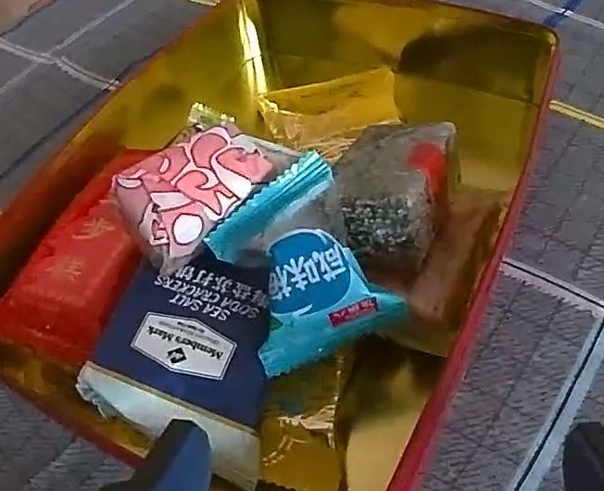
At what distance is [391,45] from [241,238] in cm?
16.4

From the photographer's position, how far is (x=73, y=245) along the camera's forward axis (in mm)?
202

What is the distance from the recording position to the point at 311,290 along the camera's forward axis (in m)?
0.153

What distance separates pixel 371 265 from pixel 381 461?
62 mm

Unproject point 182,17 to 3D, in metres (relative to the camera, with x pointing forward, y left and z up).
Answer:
(0.386, 0.090, 0.165)

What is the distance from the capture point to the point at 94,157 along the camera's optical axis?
0.238 m

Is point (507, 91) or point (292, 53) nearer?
point (507, 91)

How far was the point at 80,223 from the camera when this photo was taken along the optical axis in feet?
0.692

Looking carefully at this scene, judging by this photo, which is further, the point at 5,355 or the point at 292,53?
the point at 292,53

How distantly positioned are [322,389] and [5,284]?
13.0 cm

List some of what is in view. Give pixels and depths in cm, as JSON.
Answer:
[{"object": "red packet", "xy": [62, 270], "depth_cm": 19.4}, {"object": "navy soda-cracker pack", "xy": [182, 345], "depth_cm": 16.2}, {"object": "light-blue packet", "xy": [321, 298], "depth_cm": 15.3}]

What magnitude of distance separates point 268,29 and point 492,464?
253mm

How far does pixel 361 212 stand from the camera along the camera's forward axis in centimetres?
16.7

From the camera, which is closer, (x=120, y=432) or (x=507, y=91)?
(x=120, y=432)

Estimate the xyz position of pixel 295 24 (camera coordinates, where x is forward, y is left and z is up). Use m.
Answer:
(0.299, 0.006, 0.122)

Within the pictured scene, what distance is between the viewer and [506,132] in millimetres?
257

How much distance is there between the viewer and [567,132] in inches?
10.00

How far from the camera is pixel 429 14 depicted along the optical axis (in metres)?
0.257
